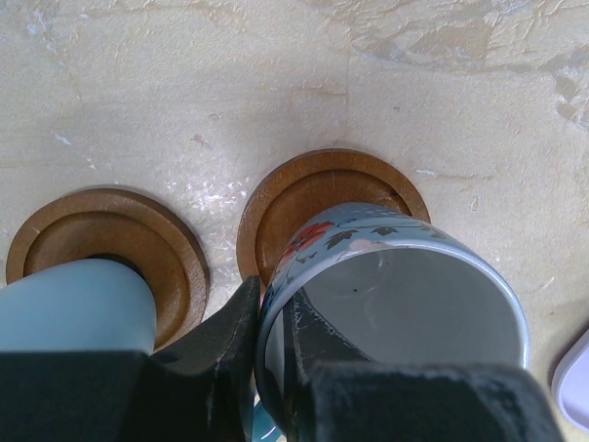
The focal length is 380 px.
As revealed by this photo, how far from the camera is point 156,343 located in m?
0.22

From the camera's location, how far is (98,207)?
0.20m

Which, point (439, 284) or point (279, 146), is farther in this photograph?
point (279, 146)

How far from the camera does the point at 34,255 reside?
0.674 feet

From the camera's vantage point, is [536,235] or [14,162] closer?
[14,162]

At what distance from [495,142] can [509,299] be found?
0.13 meters

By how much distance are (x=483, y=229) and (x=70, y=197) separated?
0.757ft

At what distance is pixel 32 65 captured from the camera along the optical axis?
18.8 centimetres

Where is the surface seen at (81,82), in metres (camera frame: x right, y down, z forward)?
(-0.108, -0.070, 0.191)

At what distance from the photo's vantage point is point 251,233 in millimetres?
206

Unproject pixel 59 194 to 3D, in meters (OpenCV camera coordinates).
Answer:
(-0.129, -0.014, 0.206)

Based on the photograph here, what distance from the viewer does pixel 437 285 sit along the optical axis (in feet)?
0.53

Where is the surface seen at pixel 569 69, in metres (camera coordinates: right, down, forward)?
(0.147, -0.081, 0.200)

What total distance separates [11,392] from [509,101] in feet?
0.77

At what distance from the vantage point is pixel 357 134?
8.05 inches

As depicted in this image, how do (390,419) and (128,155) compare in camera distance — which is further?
(128,155)

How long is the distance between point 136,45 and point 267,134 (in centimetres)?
7.8

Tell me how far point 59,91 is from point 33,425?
20.7cm

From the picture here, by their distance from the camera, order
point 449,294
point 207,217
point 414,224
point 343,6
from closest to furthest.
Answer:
1. point 414,224
2. point 449,294
3. point 343,6
4. point 207,217

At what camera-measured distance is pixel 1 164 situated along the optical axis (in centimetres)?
20.0

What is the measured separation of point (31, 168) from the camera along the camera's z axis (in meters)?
0.20

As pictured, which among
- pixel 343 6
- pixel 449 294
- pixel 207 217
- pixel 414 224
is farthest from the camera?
pixel 207 217

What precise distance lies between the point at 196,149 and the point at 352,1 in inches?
4.29
